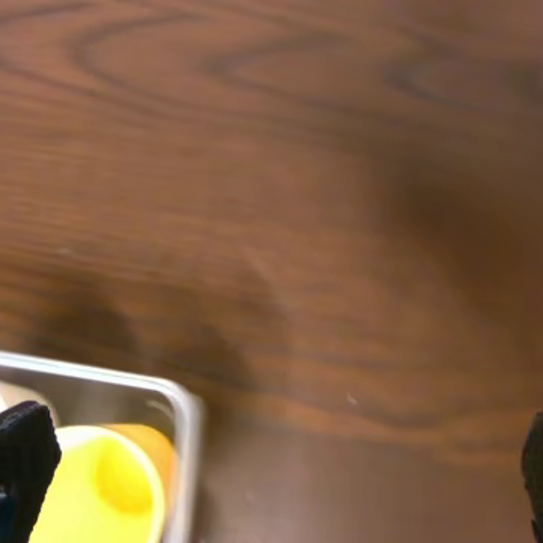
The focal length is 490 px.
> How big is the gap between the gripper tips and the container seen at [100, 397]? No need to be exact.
roughly 10 inches
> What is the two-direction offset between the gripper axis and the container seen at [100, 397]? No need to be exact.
left 5 inches, down 5 inches
